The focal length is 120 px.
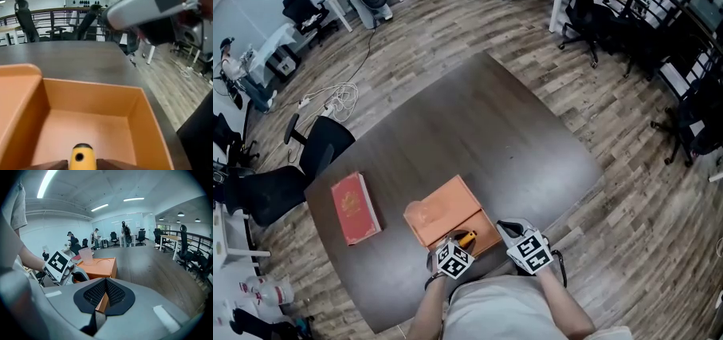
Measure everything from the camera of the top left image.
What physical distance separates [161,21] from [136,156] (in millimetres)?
185

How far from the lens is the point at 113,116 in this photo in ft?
0.58

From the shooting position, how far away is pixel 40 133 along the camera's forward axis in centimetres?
12.1

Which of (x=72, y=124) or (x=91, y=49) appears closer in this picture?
(x=72, y=124)

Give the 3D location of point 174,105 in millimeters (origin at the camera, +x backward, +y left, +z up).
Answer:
(-1543, -952, -257)

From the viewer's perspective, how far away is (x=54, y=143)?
11.7 cm

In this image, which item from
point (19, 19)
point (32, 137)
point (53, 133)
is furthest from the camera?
point (19, 19)

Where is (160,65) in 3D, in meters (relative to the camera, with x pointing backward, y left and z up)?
(-2.704, -1.260, 0.479)

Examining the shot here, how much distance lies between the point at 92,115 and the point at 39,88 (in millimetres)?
87

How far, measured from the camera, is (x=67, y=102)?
0.506 ft

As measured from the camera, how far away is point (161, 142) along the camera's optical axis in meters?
0.09

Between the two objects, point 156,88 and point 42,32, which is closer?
point 156,88

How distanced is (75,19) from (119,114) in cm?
282.3

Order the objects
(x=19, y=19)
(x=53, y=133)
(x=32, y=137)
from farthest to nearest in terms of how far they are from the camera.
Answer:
(x=19, y=19), (x=53, y=133), (x=32, y=137)

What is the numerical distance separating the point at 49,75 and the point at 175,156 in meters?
0.29

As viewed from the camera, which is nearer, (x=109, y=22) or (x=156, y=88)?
(x=109, y=22)

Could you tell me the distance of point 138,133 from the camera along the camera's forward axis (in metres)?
0.14

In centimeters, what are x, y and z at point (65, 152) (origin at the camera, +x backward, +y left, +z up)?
(-11.2, 4.5, -7.8)

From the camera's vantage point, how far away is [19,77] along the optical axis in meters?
0.11

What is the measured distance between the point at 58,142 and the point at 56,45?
1.489ft

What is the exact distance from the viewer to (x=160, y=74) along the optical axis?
7.488 ft

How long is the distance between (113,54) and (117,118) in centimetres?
30.7

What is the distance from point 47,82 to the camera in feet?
0.43
